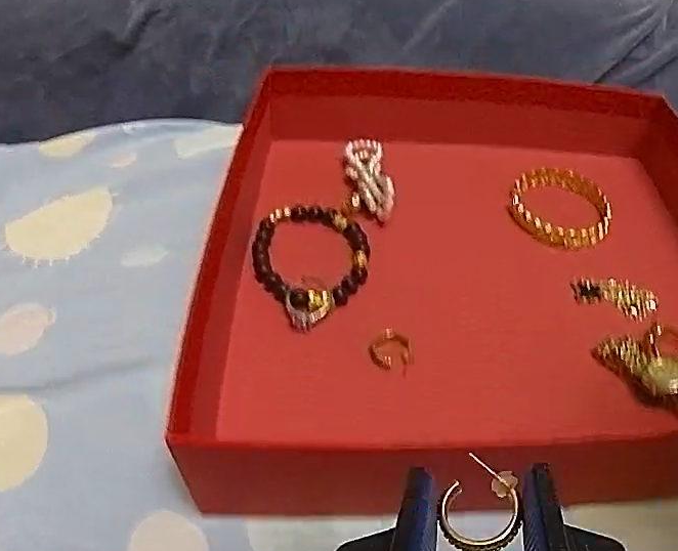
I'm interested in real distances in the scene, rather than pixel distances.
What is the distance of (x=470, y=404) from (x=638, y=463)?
0.074m

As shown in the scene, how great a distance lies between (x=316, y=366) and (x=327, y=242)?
76mm

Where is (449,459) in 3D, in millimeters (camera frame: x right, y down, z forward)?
(31, 53, 178)

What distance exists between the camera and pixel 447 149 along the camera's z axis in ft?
1.218

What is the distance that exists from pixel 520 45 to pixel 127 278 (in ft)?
2.053

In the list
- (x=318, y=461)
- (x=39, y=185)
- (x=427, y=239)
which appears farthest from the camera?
(x=39, y=185)

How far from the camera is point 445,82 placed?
349mm

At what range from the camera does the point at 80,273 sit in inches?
11.64

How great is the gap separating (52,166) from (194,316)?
0.682 feet

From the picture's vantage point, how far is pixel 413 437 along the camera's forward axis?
23.2 centimetres

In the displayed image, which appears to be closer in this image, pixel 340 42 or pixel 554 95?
pixel 554 95

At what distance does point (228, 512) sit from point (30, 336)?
131 millimetres

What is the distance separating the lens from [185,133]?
0.389m

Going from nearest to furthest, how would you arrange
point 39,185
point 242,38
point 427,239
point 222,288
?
point 222,288 → point 427,239 → point 39,185 → point 242,38

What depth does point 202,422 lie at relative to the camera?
0.214 meters

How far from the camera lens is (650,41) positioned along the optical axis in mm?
734

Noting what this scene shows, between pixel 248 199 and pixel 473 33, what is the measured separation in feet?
1.783

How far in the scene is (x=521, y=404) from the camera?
24.2 cm

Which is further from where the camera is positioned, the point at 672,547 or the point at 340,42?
the point at 340,42

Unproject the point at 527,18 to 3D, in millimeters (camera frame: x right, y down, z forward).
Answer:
(222, -328, 730)

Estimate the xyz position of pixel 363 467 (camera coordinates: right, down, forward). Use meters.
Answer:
(0.006, 0.057, 0.183)

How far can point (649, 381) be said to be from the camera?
9.18 inches
